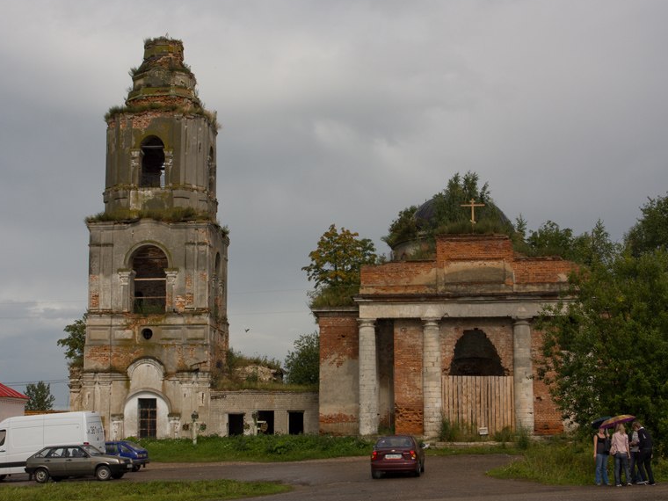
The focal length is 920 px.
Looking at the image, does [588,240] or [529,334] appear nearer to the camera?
[529,334]

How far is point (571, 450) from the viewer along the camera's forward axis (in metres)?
23.6

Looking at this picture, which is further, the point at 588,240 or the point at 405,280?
the point at 588,240

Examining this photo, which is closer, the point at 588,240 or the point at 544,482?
the point at 544,482

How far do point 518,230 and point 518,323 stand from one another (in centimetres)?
1569

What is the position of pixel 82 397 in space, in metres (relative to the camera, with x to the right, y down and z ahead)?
(-10.48, 6.13, 37.79)

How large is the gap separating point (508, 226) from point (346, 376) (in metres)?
15.9

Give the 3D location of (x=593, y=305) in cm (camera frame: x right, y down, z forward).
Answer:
(635, 135, 2264)

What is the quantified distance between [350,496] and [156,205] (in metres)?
23.1

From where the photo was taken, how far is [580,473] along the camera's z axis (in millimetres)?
21038

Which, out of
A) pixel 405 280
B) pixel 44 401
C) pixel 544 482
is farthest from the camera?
pixel 44 401

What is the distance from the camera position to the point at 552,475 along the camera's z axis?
20703 millimetres

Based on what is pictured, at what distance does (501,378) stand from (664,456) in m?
13.0

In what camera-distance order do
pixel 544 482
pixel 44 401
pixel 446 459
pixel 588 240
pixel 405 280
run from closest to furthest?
1. pixel 544 482
2. pixel 446 459
3. pixel 405 280
4. pixel 588 240
5. pixel 44 401

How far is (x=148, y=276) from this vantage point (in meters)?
41.1

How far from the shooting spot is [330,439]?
32933 mm

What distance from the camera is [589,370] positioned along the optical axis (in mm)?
22059

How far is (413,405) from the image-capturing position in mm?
34077

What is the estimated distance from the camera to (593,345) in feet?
73.0

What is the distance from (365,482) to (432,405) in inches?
444

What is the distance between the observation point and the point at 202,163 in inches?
1589

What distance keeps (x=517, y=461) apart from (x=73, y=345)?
118 feet

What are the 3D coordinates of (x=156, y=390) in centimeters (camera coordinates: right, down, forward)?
(-733, 580, 3767)
